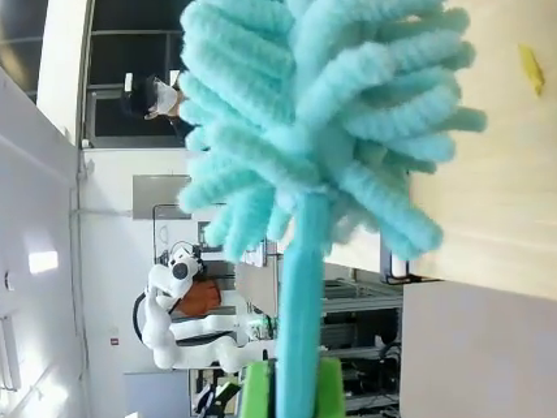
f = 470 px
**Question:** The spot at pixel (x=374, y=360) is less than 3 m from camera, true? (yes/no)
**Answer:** yes

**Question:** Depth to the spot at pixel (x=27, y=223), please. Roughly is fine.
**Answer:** Roughly 4.0 m from the viewpoint.

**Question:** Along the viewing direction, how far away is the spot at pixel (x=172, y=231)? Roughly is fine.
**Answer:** Depth: 6.4 m.

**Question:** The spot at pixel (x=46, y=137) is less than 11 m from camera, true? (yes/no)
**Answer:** yes

